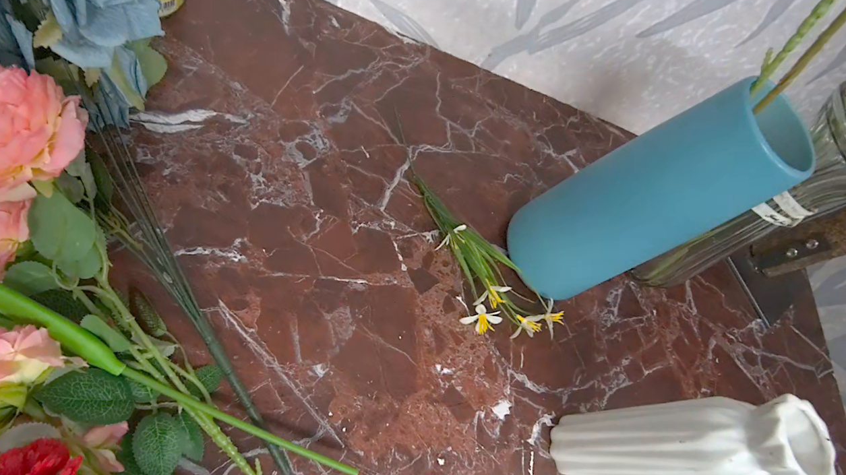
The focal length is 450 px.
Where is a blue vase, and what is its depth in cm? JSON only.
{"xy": [722, 157], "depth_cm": 29.4}
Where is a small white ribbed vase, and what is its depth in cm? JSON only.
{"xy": [718, 444], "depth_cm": 29.0}
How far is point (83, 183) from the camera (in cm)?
27.5
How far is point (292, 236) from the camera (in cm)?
38.4
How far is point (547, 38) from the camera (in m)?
0.526
